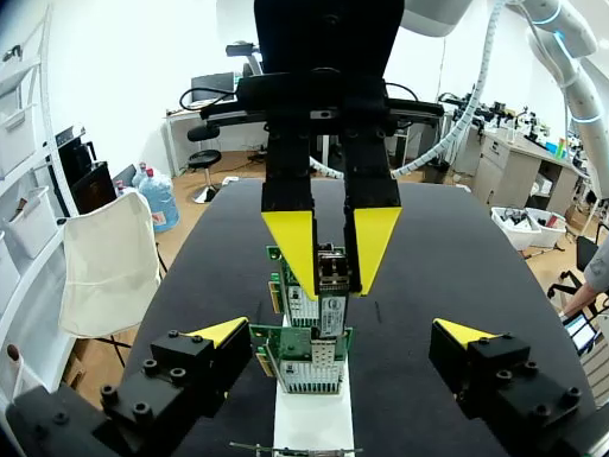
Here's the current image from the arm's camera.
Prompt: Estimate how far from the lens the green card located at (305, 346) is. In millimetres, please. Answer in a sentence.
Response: In this image, the depth of the green card located at (305, 346) is roughly 157 millimeters.

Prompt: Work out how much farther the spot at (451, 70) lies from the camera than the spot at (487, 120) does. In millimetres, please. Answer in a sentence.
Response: The depth gap between the spot at (487, 120) and the farther spot at (451, 70) is 587 millimeters.

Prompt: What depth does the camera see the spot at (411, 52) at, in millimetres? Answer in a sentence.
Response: The estimated depth of the spot at (411, 52) from the camera is 2098 millimeters.

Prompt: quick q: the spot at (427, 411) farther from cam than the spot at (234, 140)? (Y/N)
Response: N

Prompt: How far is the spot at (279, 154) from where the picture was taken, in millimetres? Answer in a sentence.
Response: Relative to the camera, the spot at (279, 154) sits at a depth of 127 millimeters.

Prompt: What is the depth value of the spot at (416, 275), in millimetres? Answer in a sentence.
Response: Measured from the camera, the spot at (416, 275) is 364 millimeters away.

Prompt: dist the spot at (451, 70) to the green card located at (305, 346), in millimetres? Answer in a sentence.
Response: The distance separating the spot at (451, 70) and the green card located at (305, 346) is roughly 3182 millimeters.

